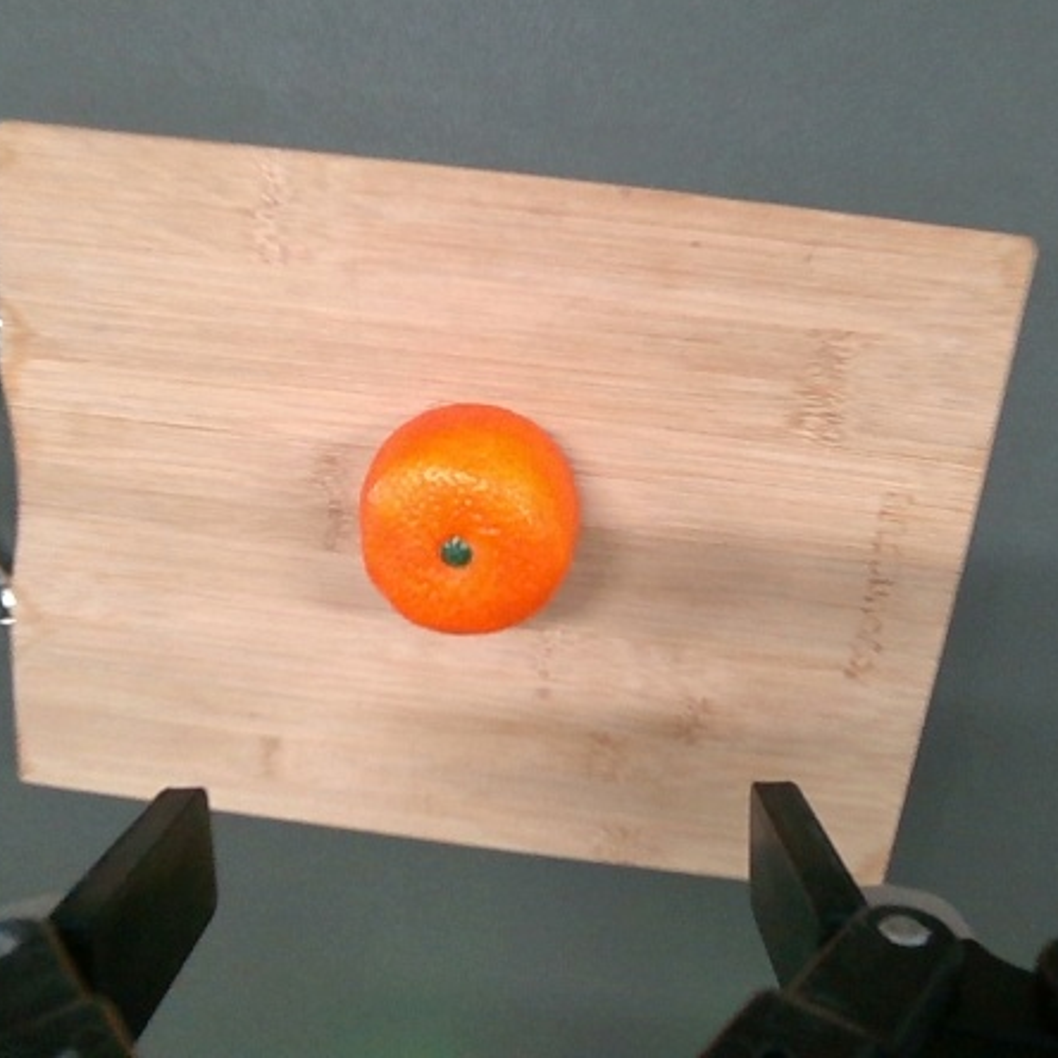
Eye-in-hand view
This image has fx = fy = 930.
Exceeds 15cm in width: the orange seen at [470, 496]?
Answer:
no
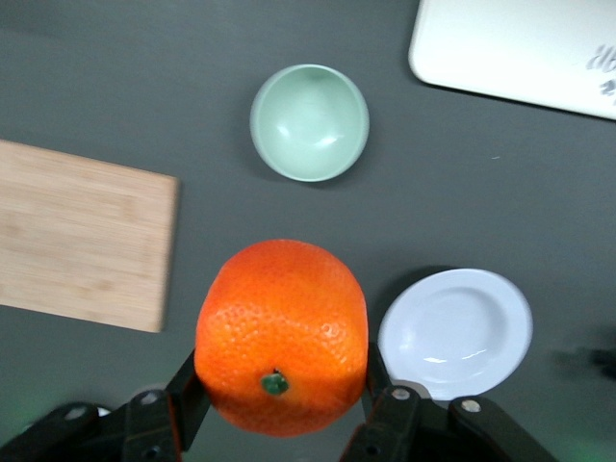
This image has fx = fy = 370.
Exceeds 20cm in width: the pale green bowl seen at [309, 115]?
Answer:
no
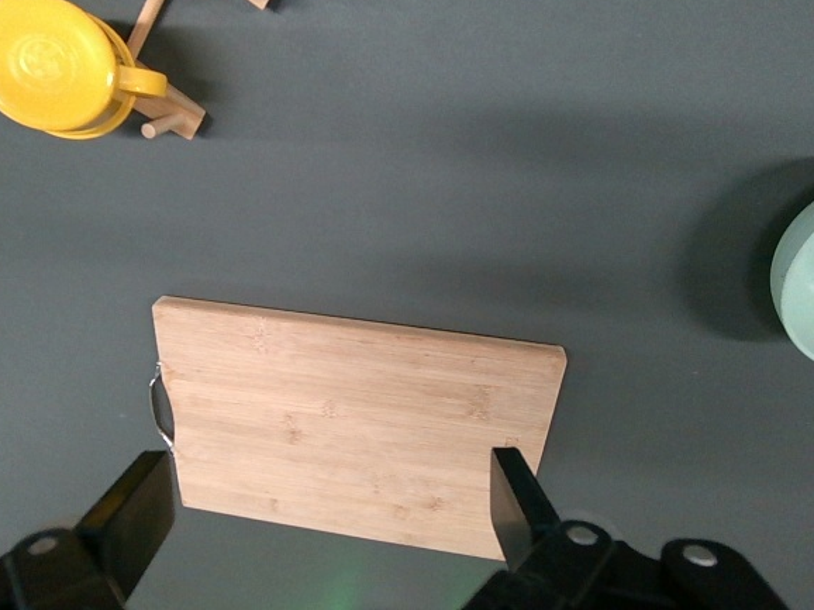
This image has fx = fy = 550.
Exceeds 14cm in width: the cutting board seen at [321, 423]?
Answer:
yes
